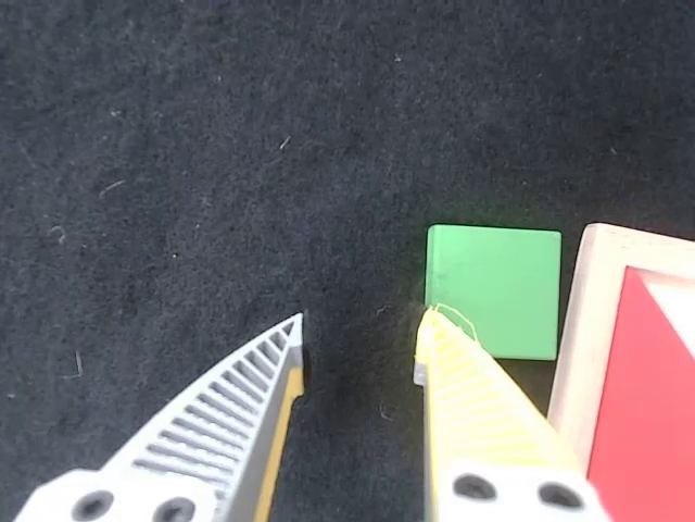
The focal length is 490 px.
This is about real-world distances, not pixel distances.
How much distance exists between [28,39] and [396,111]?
0.345 feet

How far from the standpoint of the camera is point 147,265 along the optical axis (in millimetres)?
137

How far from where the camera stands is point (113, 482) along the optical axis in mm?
75

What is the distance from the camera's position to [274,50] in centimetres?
14.0

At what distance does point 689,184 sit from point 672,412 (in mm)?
64

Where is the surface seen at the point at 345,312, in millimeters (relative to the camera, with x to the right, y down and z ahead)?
(3, 16, 137)

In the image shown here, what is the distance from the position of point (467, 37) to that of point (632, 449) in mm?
121

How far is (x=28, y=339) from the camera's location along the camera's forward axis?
0.443ft

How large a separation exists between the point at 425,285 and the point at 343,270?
0.076 feet

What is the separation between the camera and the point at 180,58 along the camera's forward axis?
13.9 centimetres

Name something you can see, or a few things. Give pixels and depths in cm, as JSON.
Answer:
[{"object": "green square", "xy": [494, 289], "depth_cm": 13.1}]

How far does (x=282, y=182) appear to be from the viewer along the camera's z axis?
0.453 feet

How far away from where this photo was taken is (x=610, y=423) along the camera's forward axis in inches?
5.22

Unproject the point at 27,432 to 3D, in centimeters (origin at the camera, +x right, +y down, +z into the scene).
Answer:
(-8.4, 4.8, 13.4)

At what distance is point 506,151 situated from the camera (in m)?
0.14
